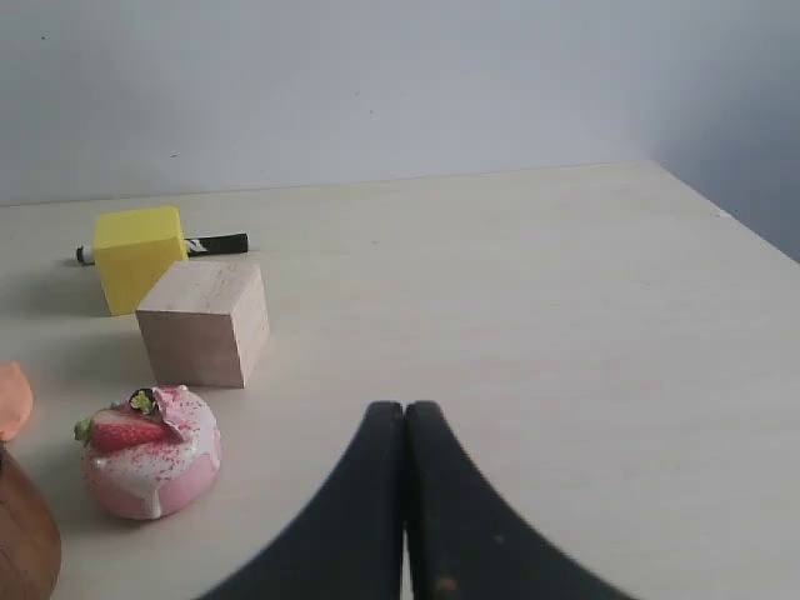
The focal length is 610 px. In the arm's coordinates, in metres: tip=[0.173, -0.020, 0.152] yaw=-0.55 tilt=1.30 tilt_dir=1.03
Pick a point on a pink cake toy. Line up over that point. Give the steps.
Pink cake toy: at (149, 450)
Spot straight below the gripper: below the image
Offset right in the image ≈ -0.123 m
Offset up in the image ≈ 0.117 m
Image right, in the arm's axes = (cos(yaw), sin(yaw)) = (cos(-0.55), sin(-0.55)) = (0.853, -0.523)
Image up, in the arm's axes = (-sin(yaw), cos(yaw)) = (0.523, 0.853)
Move = offset right × image right + offset up × image up = -0.123 × (0.853, -0.523) + 0.117 × (0.523, 0.853) = (-0.044, 0.164) m
Target = tip + move = (0.173, -0.020) + (-0.044, 0.164) = (0.129, 0.144) m
Distance to move = √((-0.044)² + 0.164²) = 0.170 m
Already lined up (within 0.02 m)? 0.170 ≥ 0.02, so no
